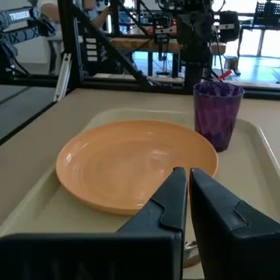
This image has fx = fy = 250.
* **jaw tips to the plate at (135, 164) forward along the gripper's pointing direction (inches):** 12.0
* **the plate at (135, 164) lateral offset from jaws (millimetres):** left by 71
